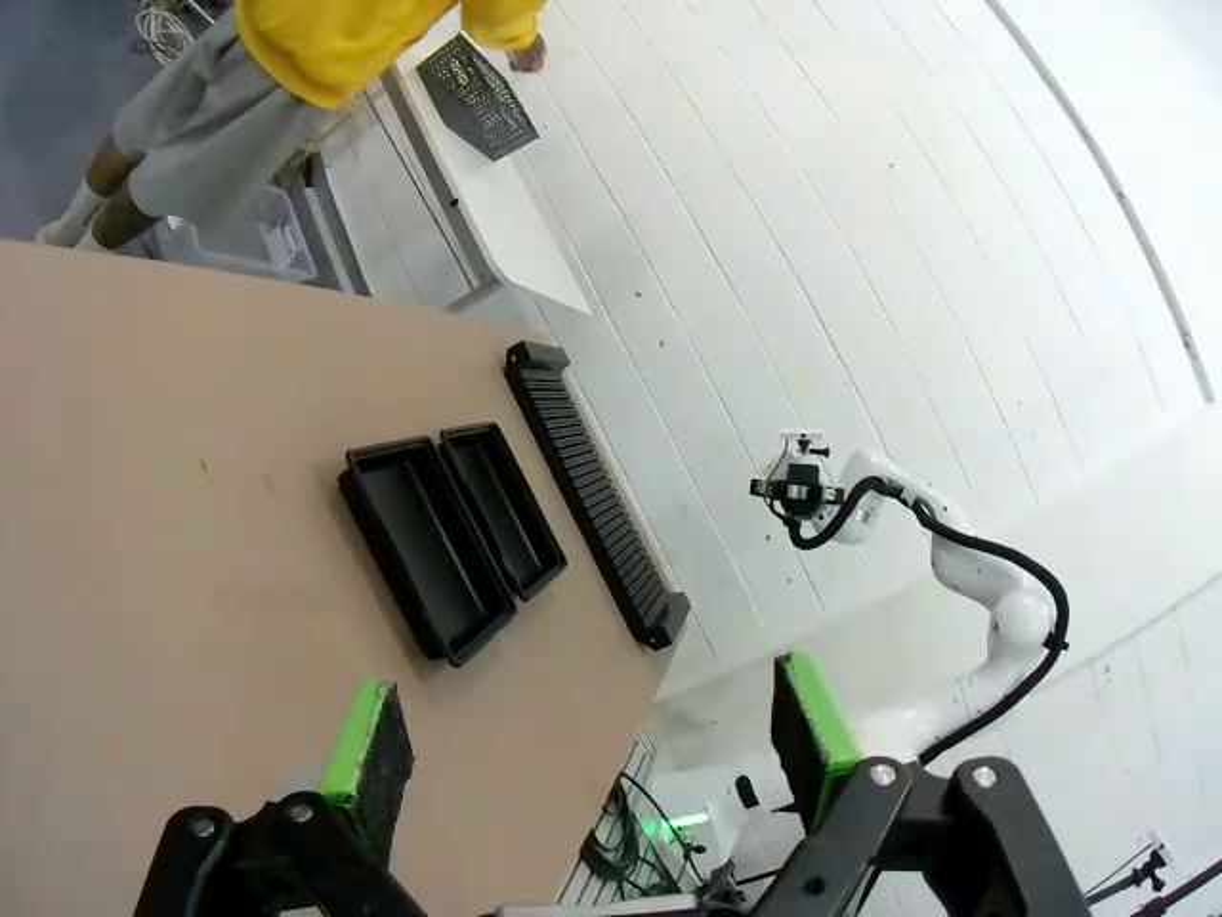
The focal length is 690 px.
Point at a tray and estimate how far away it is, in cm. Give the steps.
Pixel: (430, 553)
Opposite edges: (374, 445), (478, 647)
Apparent size = sqrt((478 - 374)^2 + (647 - 445)^2) = 227 px
Actual size ≈ 18.9 cm
Depth = focal length * actual size / apparent size = 690 * 18.9 / 227 = 57.4 cm
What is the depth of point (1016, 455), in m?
1.793
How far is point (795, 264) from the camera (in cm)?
195.8
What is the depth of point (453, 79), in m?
1.345
